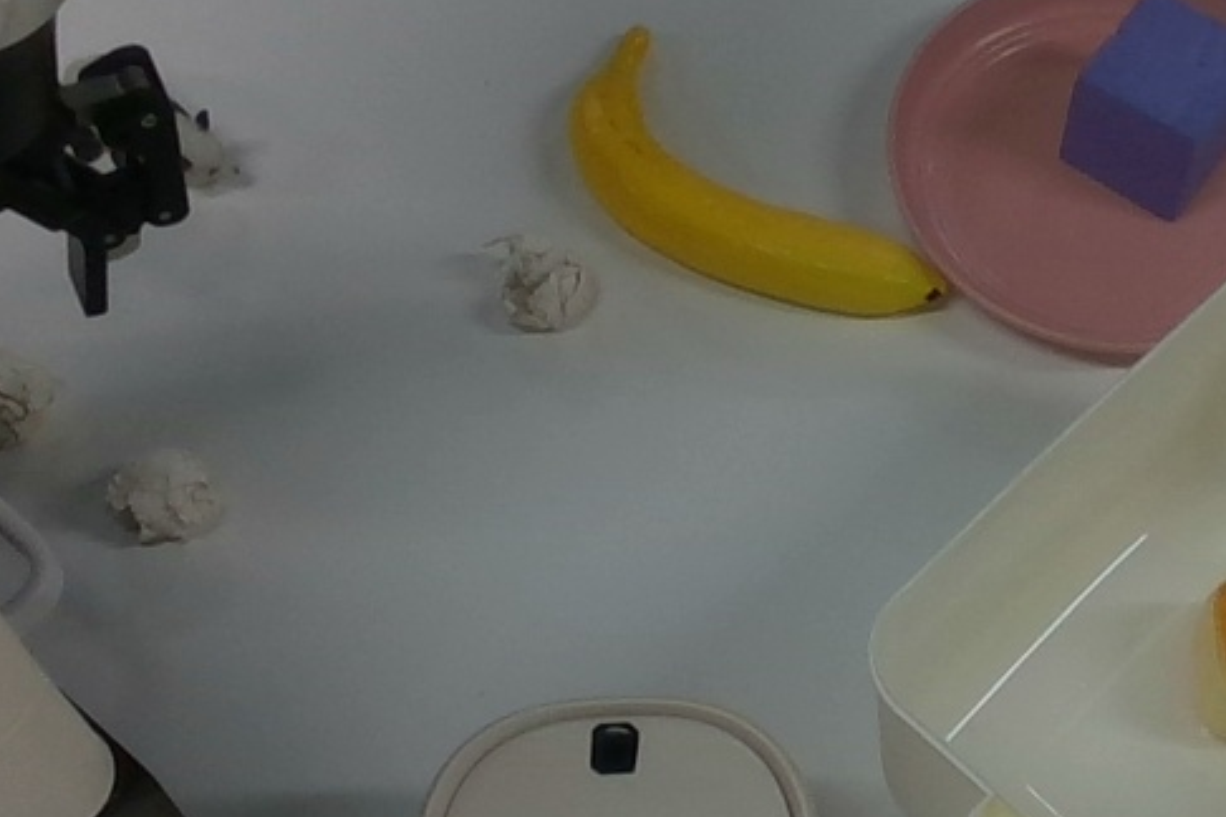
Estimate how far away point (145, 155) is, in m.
0.709
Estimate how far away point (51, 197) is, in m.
0.699
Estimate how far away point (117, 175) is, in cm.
73.6
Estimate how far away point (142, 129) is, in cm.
69.8
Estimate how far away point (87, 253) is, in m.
0.742
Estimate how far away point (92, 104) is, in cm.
68.9
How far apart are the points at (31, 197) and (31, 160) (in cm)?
1.2
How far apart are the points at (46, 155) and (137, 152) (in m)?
0.028
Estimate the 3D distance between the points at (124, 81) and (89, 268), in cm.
7.9
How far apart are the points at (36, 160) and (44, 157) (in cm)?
0.2
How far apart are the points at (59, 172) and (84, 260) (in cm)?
4.0
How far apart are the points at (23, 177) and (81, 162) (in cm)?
4.6
